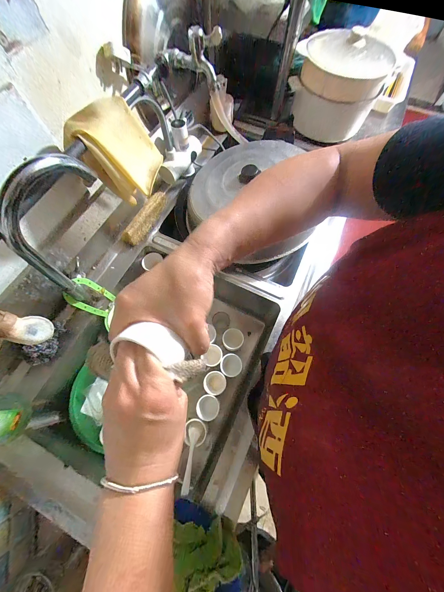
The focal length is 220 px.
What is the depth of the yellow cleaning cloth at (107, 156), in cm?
40.9
